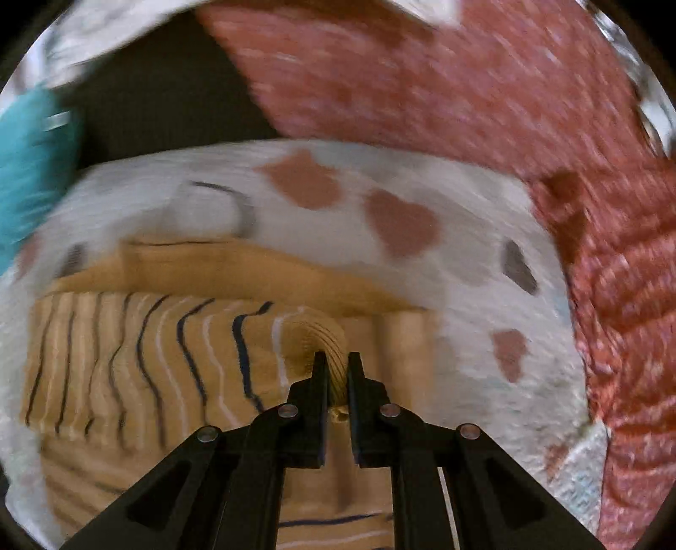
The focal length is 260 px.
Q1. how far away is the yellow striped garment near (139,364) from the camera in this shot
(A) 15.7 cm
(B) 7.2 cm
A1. A

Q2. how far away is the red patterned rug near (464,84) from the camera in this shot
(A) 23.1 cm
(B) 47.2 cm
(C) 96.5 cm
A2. A

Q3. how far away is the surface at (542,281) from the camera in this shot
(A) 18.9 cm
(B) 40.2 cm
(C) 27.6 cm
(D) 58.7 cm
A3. C

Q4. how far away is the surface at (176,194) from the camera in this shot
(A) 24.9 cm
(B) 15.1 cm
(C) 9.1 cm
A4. A

